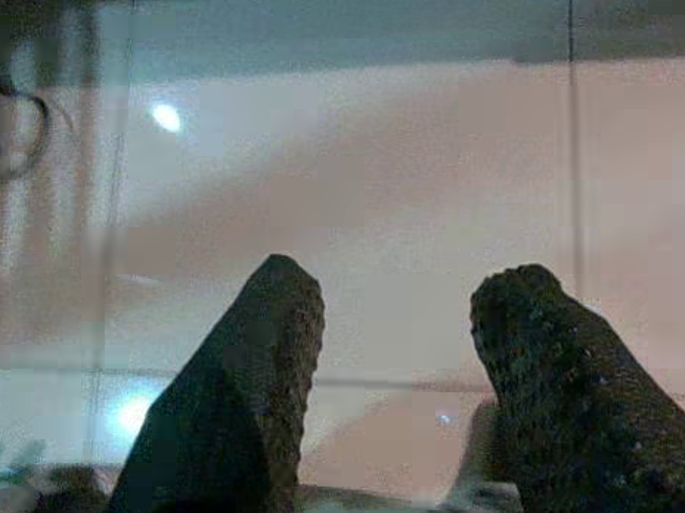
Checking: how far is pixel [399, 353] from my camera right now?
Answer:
66.9 cm
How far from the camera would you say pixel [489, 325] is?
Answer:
10.0 cm
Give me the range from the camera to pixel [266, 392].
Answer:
6.9 cm
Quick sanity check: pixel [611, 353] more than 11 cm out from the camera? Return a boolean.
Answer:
false
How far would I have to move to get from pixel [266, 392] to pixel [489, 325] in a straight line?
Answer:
4.6 cm
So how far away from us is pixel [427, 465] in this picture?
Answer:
64.7 cm
